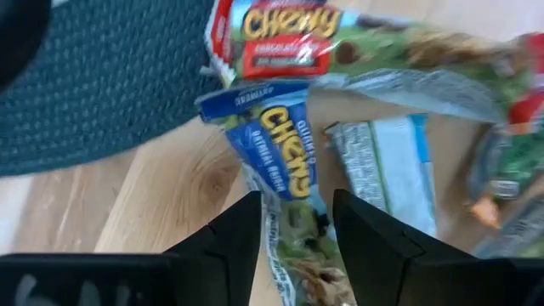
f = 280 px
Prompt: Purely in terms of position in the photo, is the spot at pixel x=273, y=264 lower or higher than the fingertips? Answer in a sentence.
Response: In the photo, the spot at pixel x=273, y=264 appears lower than the fingertips.

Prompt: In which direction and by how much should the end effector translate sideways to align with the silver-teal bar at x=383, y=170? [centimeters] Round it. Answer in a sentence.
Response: The lateral shift required before the jaws line up with the silver-teal bar at x=383, y=170 is 3 centimeters right.

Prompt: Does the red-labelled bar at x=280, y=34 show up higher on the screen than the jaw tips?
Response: Yes.

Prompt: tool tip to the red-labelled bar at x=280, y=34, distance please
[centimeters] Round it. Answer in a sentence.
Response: The red-labelled bar at x=280, y=34 sits 6 centimeters from the gripper's fingertips.

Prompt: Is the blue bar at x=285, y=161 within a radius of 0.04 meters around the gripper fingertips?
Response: yes

